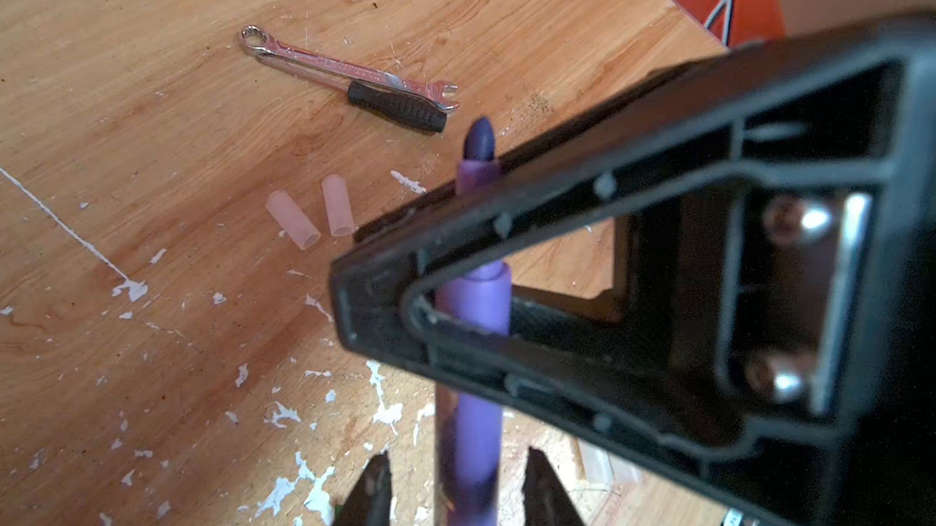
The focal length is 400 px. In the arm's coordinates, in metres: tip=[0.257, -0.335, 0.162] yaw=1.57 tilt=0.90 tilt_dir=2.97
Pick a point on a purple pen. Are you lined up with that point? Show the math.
Purple pen: at (475, 298)
Spot straight below the gripper: (448, 475)
Offset right in the image ≈ -0.003 m
Offset up in the image ≈ 0.030 m
Image right, in the arm's axes = (cos(yaw), sin(yaw)) = (cos(1.57), sin(1.57)) = (0.001, 1.000)
Image up, in the arm's axes = (-sin(yaw), cos(yaw)) = (-1.000, 0.001)
Move = offset right × image right + offset up × image up = -0.003 × (0.001, 1.000) + 0.030 × (-1.000, 0.001) = (-0.030, -0.003) m
New position = tip + move = (0.257, -0.335) + (-0.030, -0.003) = (0.227, -0.338) m
Length of the move = √((-0.030)² + (-0.003)²) = 0.030 m
Lined up (within 0.02 m)? 0.030 ≥ 0.02, so no
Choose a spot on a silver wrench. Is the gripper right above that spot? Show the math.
Silver wrench: at (291, 58)
Spot straight below the gripper: (448, 475)
Offset right in the image ≈ -0.089 m
Offset up in the image ≈ 0.249 m
Image right, in the arm's axes = (cos(yaw), sin(yaw)) = (cos(1.57), sin(1.57)) = (0.001, 1.000)
Image up, in the arm's axes = (-sin(yaw), cos(yaw)) = (-1.000, 0.001)
Move = offset right × image right + offset up × image up = -0.089 × (0.001, 1.000) + 0.249 × (-1.000, 0.001) = (-0.249, -0.089) m
New position = tip + move = (0.257, -0.335) + (-0.249, -0.089) = (0.008, -0.424) m
Length of the move = √((-0.249)² + (-0.089)²) = 0.264 m
Lined up (within 0.02 m)? 0.264 ≥ 0.02, so no
